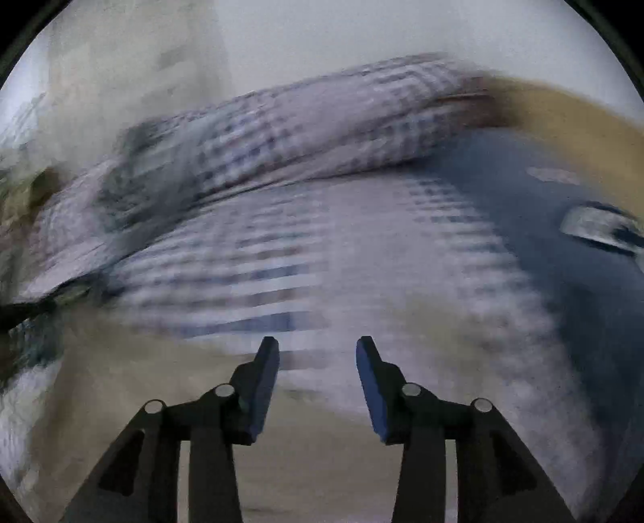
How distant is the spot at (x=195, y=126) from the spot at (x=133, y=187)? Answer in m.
0.219

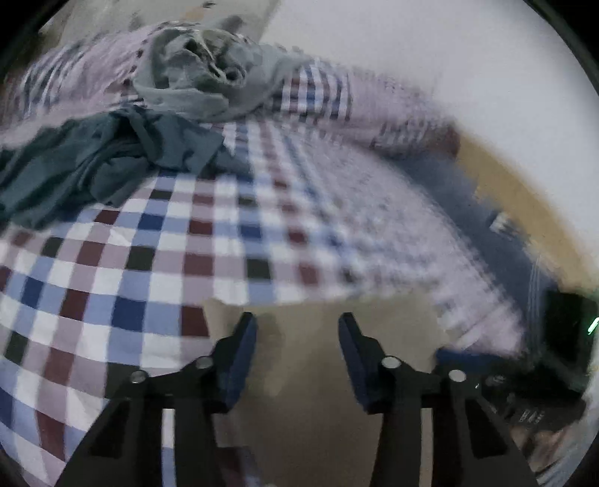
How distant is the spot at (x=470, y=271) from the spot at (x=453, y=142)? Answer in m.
0.756

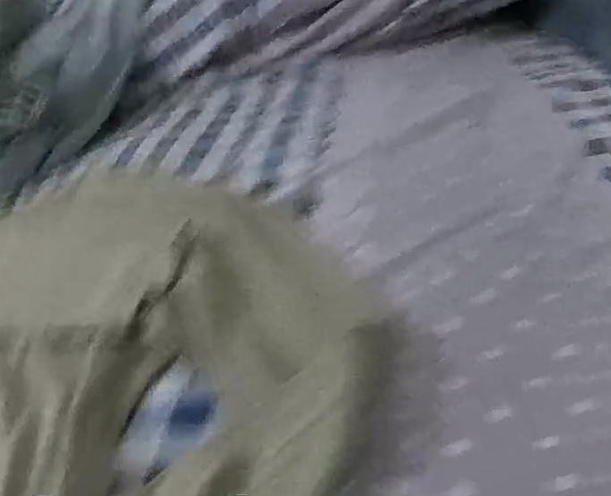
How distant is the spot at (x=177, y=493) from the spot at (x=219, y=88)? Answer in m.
0.646

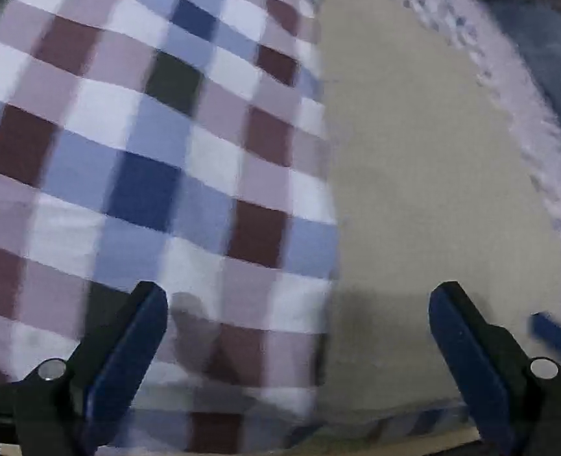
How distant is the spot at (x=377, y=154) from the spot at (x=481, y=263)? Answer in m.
0.103

